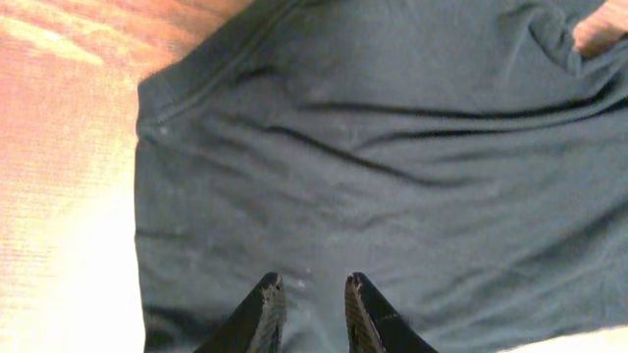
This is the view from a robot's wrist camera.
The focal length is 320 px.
The T-shirt at x=385, y=137 sits 15 cm from the gripper's fingertips.
